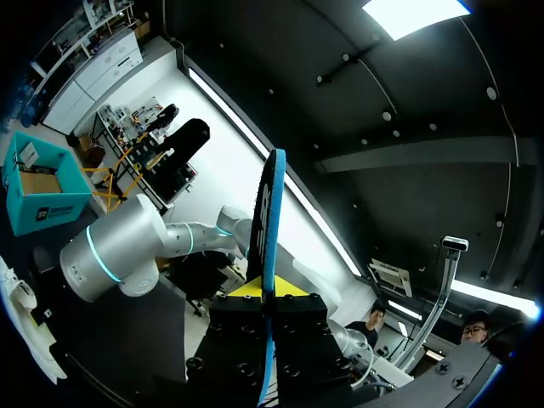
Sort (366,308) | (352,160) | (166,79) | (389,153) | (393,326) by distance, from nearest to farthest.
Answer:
(389,153) → (352,160) → (166,79) → (366,308) → (393,326)

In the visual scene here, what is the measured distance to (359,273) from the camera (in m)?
4.041

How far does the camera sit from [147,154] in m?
2.205

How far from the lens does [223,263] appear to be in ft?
5.338

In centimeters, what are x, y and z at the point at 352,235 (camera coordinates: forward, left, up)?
(377.0, -186.3, -60.6)

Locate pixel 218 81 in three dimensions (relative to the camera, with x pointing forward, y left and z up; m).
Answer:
(2.556, 0.950, 2.304)

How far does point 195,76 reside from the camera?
241.2 cm

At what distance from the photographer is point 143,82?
2.122 metres

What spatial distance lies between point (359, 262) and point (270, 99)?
162.89 inches

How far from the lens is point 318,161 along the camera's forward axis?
3063 millimetres

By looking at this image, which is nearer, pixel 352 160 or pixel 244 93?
pixel 352 160

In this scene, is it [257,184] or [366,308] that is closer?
[257,184]

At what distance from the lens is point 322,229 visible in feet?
12.553

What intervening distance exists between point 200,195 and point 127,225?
296.6cm

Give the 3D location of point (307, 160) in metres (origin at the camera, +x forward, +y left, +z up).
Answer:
(3.300, -0.701, 0.920)

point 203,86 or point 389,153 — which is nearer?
point 389,153

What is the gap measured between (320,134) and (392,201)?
170.9cm

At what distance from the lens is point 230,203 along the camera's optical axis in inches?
125.13

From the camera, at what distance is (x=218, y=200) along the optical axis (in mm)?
3083

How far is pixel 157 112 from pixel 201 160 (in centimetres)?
136.6

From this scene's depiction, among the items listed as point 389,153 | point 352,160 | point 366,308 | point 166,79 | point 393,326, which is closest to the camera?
point 389,153

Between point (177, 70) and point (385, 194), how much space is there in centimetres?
475.1

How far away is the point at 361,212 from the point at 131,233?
4.038 meters
